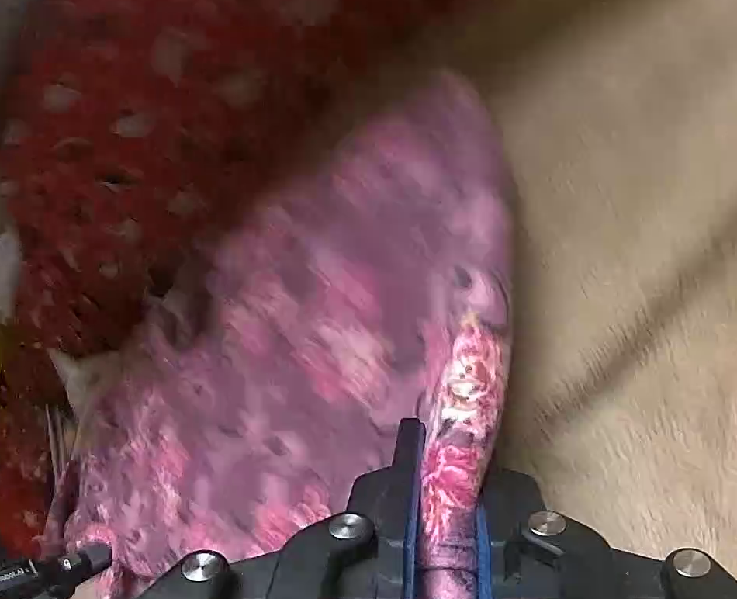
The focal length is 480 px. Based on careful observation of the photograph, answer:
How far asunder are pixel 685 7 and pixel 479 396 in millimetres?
151

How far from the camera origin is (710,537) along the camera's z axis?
2.93 inches

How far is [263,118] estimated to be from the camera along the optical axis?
0.353 m

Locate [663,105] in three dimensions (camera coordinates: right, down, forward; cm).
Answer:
(8.8, -6.1, 11.6)

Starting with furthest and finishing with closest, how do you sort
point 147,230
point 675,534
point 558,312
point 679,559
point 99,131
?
point 147,230
point 99,131
point 558,312
point 675,534
point 679,559

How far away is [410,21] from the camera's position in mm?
284

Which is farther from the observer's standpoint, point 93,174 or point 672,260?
point 93,174

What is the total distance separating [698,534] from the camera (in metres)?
0.077

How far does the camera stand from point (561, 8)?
165mm

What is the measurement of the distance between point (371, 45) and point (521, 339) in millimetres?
259

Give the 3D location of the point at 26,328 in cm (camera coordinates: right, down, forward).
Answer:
(-56.2, 4.4, 62.9)

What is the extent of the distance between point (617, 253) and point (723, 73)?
0.068 metres

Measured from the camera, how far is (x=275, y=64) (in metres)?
0.315

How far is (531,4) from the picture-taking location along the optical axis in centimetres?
18.1

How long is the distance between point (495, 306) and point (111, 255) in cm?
49.0

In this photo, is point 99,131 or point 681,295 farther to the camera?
point 99,131

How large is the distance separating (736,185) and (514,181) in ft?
0.255

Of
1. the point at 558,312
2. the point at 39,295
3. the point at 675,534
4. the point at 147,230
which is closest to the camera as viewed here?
the point at 675,534

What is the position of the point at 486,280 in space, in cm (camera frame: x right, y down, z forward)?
(3.1, -0.5, 12.3)

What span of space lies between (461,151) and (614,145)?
0.054 meters

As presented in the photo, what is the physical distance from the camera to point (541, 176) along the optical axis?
0.483 feet

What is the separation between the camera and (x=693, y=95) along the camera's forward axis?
10.8cm
